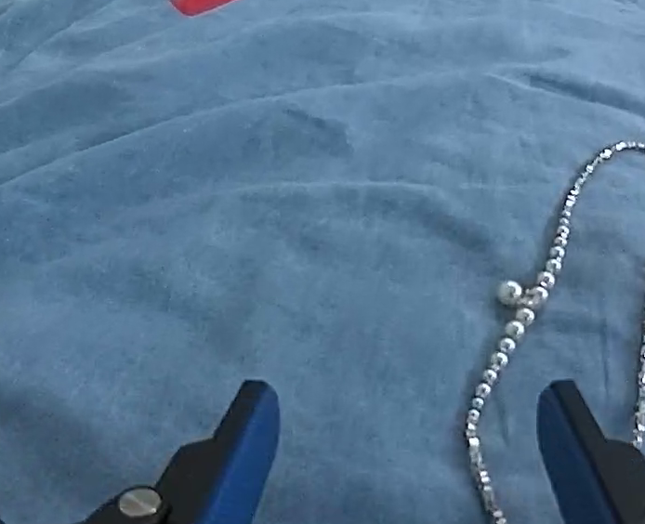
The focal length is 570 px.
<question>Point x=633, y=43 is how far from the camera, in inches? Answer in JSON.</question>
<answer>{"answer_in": 10.7}</answer>
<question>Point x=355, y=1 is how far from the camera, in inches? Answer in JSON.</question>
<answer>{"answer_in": 10.7}</answer>
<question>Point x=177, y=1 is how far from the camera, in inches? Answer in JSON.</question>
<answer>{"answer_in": 10.6}</answer>
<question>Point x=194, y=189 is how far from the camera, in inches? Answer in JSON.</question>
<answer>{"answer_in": 7.6}</answer>
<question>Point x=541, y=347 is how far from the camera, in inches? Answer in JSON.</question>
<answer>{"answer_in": 6.2}</answer>
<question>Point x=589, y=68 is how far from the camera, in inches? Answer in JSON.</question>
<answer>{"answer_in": 9.7}</answer>
